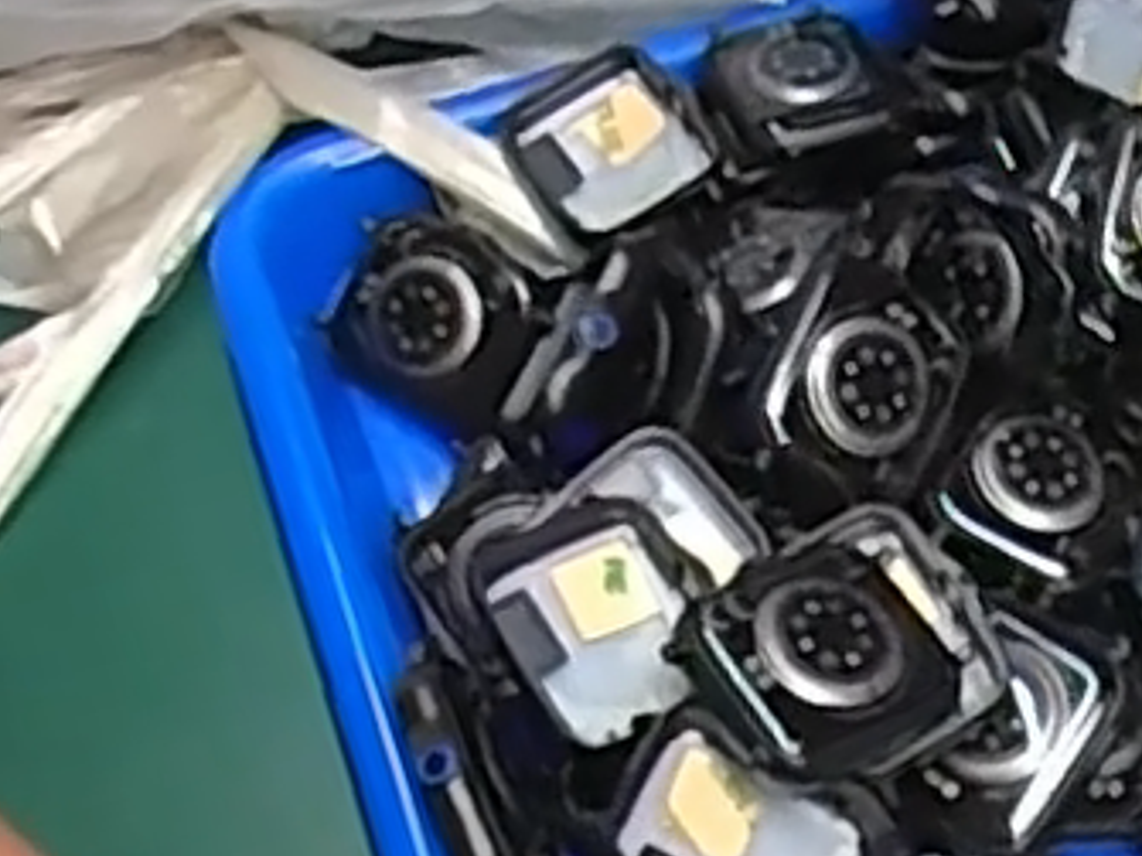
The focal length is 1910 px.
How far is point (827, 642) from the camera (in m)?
0.32
